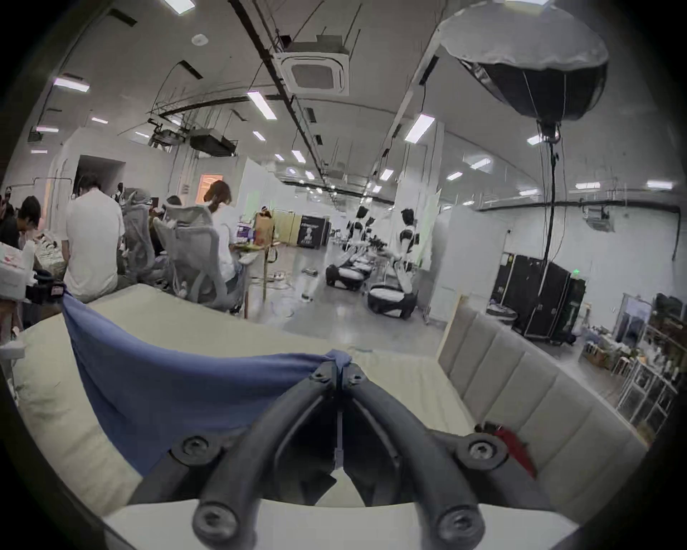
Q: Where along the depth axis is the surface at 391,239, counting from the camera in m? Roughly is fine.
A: 2.7
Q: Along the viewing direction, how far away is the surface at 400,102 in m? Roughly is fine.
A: 4.1
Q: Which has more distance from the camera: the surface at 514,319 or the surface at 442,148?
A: surface at 442,148
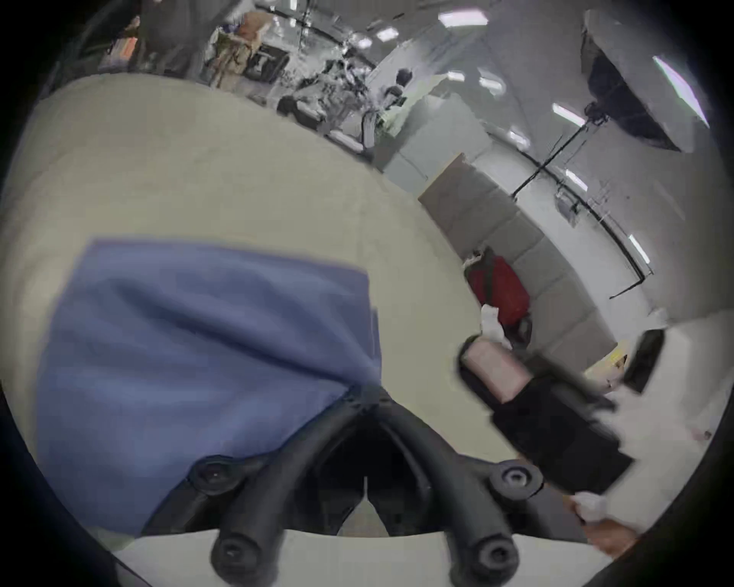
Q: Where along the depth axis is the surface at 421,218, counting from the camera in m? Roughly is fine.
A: 0.8
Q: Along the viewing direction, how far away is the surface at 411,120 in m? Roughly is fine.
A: 2.5
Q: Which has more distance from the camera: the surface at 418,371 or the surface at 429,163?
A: surface at 429,163
